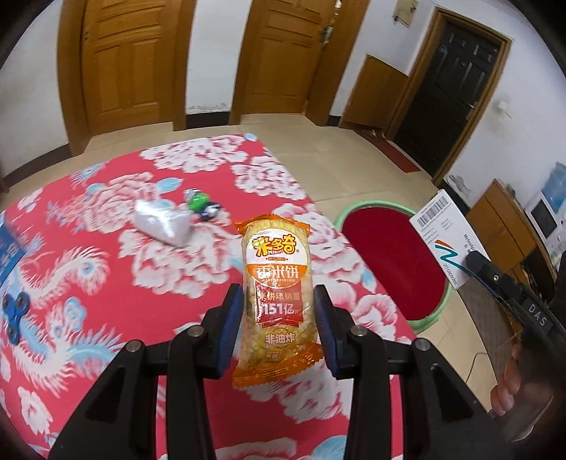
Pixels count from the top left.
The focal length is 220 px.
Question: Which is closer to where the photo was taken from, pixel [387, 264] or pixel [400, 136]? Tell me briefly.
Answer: It looks like pixel [387, 264] is nearer.

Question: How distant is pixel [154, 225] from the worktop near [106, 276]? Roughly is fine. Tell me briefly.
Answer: Around 8 centimetres, point to point.

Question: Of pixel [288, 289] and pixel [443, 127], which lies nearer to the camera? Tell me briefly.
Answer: Pretty sure it's pixel [288, 289].

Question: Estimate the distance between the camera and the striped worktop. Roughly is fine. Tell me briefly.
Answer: No striped worktop in view, so I can't say.

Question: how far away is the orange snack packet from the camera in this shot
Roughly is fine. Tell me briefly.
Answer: Somewhere near 11 centimetres.

